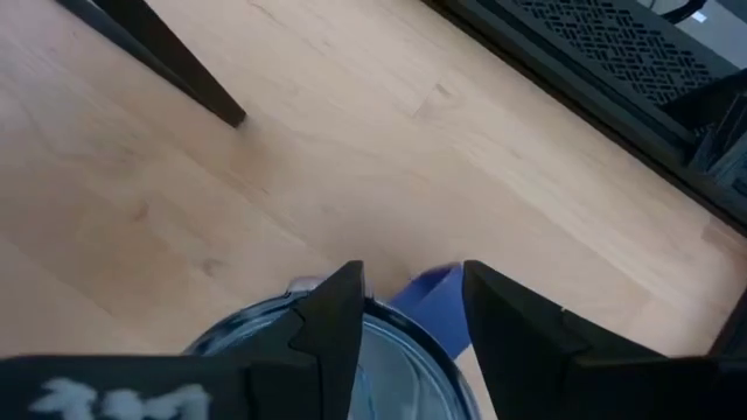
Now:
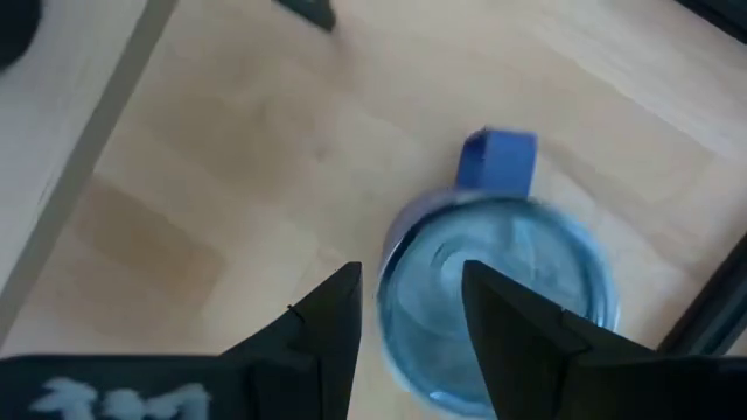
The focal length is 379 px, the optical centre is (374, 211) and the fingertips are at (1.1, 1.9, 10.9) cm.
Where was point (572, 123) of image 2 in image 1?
[497, 244]
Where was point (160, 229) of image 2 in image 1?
out of view
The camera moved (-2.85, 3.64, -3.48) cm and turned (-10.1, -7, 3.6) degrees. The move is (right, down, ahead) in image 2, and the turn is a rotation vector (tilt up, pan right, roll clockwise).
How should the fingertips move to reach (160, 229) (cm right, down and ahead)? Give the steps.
Same point in image 1: out of view, so can't triangulate
Depth ≈ 27.1 cm
Right of the camera ≈ -15.5 cm
Down from the camera ≈ 1.3 cm
Offset = (right, down, depth) - fingertips = (-15.5, 1.3, 27.1) - (1.1, 1.9, 10.9) = (-16.6, -0.6, 16.2) cm
Between the fingers? no
